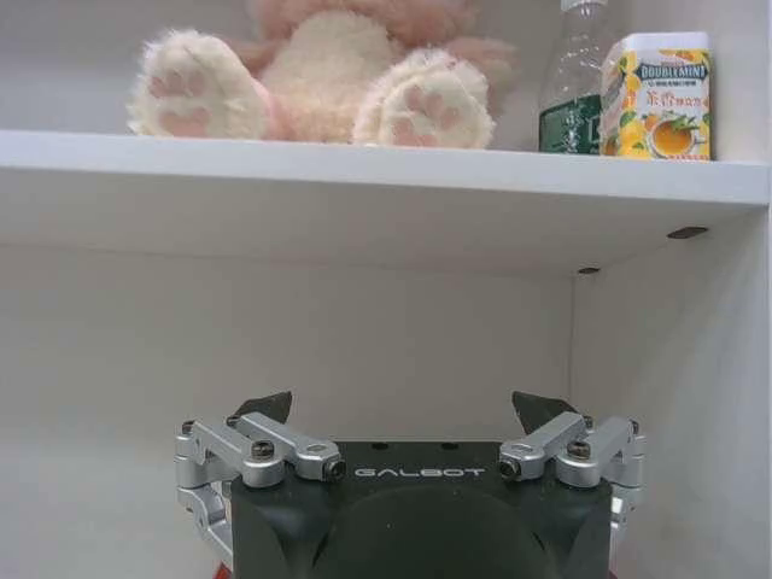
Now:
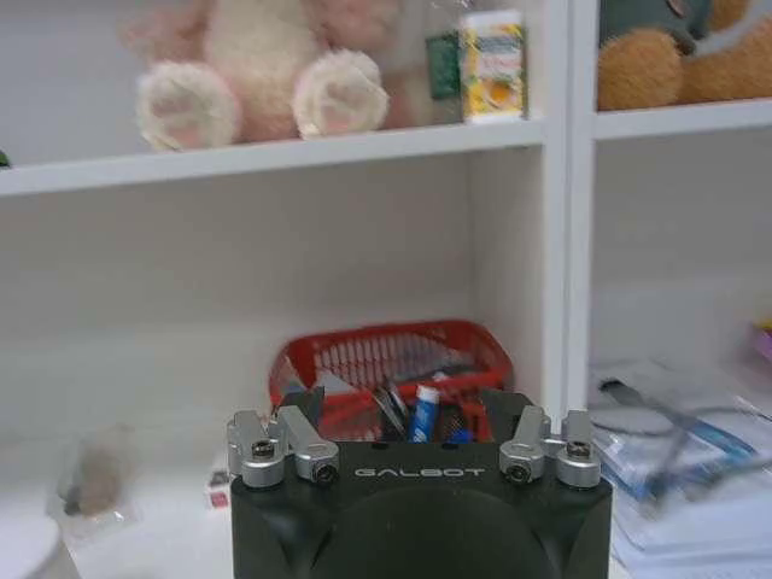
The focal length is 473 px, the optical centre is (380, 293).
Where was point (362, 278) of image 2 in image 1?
[404, 427]
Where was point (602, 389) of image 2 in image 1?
out of view
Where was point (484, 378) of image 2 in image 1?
out of view
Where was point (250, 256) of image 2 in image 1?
[259, 367]
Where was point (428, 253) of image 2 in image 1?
[503, 409]
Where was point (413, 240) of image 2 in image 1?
[483, 386]
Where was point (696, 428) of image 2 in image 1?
out of view
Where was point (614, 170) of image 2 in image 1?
out of view
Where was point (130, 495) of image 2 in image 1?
out of view
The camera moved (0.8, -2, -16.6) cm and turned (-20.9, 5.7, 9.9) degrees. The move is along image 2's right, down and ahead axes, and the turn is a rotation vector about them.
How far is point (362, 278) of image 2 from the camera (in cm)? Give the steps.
In image 1: (404, 427)
Lens distortion: small
Corrected for the turn = (404, 427) rotated by (20.9, -5.7, -9.9) degrees = (364, 250)
Shift in y = 250 − 278 = -28 px
Pixels from centre = 250 − 293 = -43 px
Depth = (focal length × move down − pixels from centre × move ahead) ÷ shift = (473 × (-2) − (-43) × (-16.6)) ÷ (-28) = (-946 − 713.8) ÷ (-28) = -1659.8 ÷ (-28) = 59.3 cm
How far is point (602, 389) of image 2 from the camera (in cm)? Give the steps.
In image 1: out of view, so can't triangulate
Depth by eye ≈ 57.0 cm
